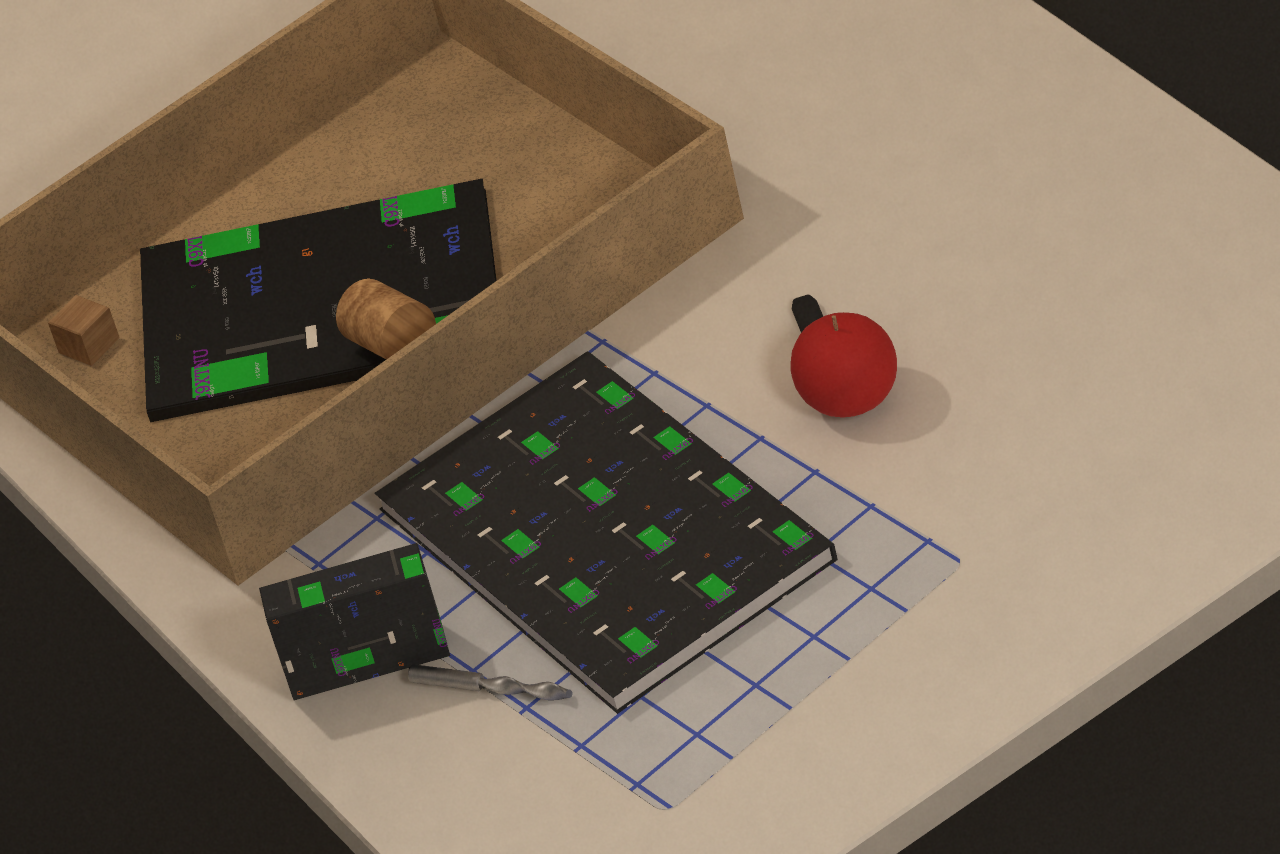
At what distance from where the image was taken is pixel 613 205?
9.474 feet

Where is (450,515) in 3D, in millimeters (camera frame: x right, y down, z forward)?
(-110, 51, 2811)

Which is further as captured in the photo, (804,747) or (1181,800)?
(1181,800)

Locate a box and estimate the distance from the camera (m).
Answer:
(354,621), 2.715 m

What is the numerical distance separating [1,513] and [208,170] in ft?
2.885

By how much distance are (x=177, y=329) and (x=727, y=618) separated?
0.453m

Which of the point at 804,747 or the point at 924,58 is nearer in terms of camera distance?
the point at 804,747

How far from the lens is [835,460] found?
280.8 cm

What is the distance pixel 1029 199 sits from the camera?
293.8 cm

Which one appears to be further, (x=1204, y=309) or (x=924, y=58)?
(x=924, y=58)

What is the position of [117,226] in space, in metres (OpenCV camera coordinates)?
(-0.328, -0.126, 3.041)

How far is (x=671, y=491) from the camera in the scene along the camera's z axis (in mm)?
2792

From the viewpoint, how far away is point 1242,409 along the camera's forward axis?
2.778 meters

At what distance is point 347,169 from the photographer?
3068mm

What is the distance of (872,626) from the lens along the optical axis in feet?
8.884

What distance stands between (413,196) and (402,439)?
0.224 metres

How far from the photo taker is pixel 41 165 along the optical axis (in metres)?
3.131

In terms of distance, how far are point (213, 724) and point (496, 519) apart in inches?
36.32
